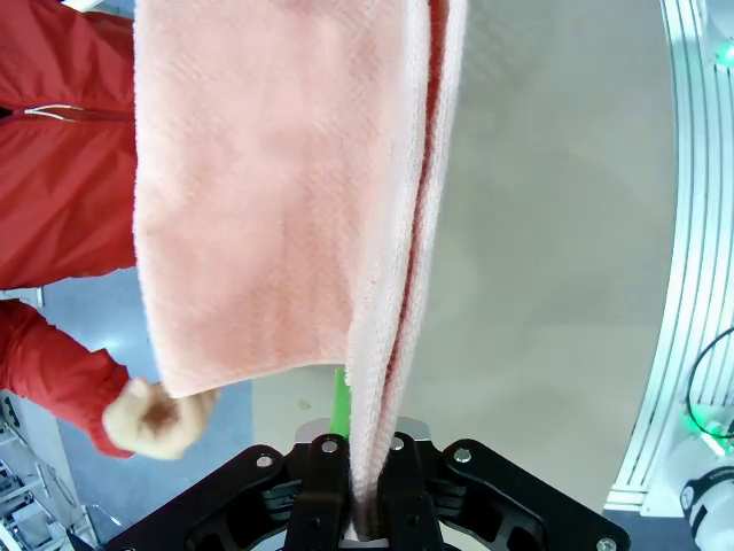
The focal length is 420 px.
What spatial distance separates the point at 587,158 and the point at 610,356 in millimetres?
256

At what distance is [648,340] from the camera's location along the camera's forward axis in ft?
1.483

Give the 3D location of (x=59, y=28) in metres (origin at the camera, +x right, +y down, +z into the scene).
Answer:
(-0.316, -0.261, 0.283)

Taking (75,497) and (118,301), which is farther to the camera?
(75,497)

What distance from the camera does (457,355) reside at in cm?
54.9

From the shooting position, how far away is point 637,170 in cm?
43.3

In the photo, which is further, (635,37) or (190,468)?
(190,468)

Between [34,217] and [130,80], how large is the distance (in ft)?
0.598

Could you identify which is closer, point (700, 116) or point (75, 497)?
point (700, 116)

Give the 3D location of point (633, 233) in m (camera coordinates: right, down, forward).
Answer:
(0.336, -0.061, 0.446)

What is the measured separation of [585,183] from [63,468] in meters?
4.215

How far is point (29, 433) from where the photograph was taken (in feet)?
9.833

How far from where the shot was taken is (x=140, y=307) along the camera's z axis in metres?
1.977

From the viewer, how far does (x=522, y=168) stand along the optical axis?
48.7cm

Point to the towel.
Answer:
(265,195)

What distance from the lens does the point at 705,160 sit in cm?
50.1

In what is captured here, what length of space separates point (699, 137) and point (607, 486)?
574 mm

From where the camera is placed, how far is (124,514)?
2.473 m
